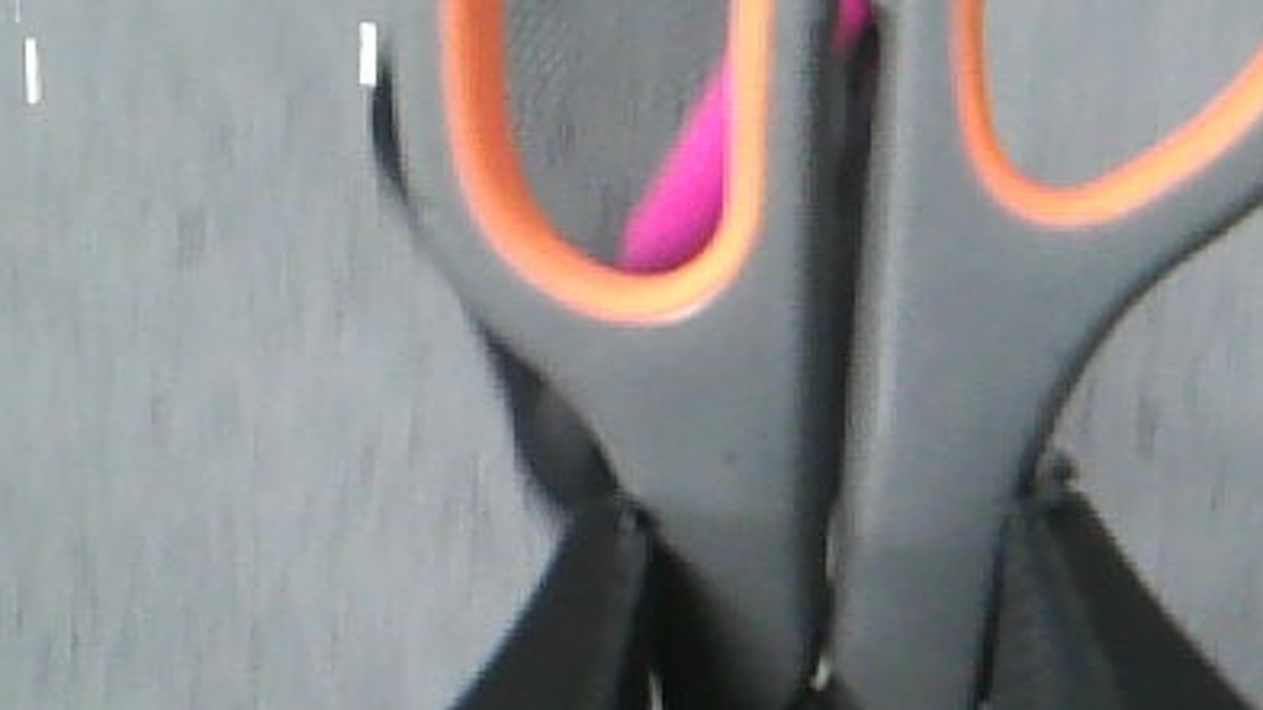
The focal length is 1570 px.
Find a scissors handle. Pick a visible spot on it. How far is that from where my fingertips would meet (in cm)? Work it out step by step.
Where the fingertips would meet: pixel (841, 622), depth ≈ 11.7 cm
Scissors handle: pixel (702, 364), depth ≈ 11.8 cm
Forward = object depth − fingertip depth = 11.8 − 11.7 = 0.1 cm
Right of the fingertips ≈ -1.0 cm
Down from the fingertips ≈ -1.9 cm
Total distance = √(forward² + right² + down²) = √(0.1² + (-1.0)² + (-1.9)²) = 2.1 cm
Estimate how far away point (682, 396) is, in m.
0.12
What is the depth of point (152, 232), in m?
0.40
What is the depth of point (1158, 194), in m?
0.12
